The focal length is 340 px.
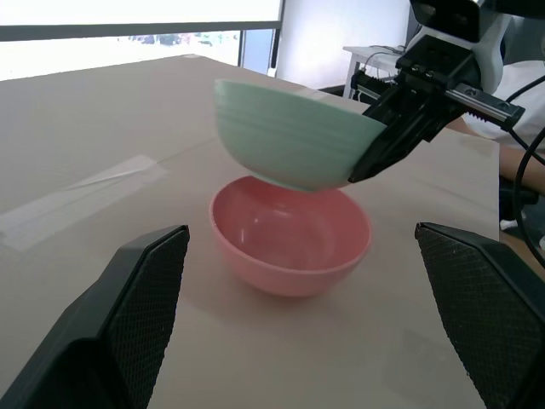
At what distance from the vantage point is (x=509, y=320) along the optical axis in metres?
0.064

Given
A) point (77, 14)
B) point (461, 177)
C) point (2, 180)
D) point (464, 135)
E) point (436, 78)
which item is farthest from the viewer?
point (77, 14)

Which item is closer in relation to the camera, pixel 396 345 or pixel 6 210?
pixel 396 345

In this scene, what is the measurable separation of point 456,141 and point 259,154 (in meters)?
0.581

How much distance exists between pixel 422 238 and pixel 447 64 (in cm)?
16.5

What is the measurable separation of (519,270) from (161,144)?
1.499 feet

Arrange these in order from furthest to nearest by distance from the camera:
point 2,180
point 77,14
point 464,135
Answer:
point 77,14, point 464,135, point 2,180

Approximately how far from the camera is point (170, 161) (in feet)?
1.410

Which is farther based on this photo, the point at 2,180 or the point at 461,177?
the point at 461,177

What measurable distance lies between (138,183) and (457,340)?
0.364 meters

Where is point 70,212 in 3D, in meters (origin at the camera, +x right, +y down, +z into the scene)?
(-0.198, 0.006, 0.327)

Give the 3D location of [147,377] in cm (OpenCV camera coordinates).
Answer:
(-2.7, 3.7, 7.1)

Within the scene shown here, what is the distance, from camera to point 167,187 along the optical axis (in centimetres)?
38.0

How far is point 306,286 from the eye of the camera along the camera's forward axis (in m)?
0.235

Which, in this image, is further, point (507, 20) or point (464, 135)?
point (464, 135)

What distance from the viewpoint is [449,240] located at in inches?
3.35

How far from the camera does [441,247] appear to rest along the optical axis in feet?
0.292

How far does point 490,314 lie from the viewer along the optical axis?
0.069 meters

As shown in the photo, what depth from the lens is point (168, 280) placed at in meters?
0.085

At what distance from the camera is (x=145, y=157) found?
432mm

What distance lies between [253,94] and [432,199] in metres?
0.336

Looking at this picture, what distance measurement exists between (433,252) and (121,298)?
80mm

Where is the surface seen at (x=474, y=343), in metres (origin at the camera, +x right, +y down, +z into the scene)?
(0.045, 0.031, 0.074)
